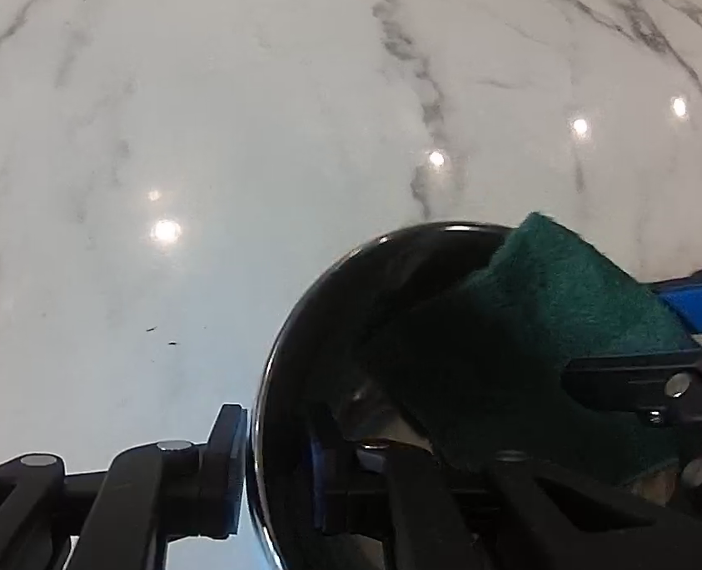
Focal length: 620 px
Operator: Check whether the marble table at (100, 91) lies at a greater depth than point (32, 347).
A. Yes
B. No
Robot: A
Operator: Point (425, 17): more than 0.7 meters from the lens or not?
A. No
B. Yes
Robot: A
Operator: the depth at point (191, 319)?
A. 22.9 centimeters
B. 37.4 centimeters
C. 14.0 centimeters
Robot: A
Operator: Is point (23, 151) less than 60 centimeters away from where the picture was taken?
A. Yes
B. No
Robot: A
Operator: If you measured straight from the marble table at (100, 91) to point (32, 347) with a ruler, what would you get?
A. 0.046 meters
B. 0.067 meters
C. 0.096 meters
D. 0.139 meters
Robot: D
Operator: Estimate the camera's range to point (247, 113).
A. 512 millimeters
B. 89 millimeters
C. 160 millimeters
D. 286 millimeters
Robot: D
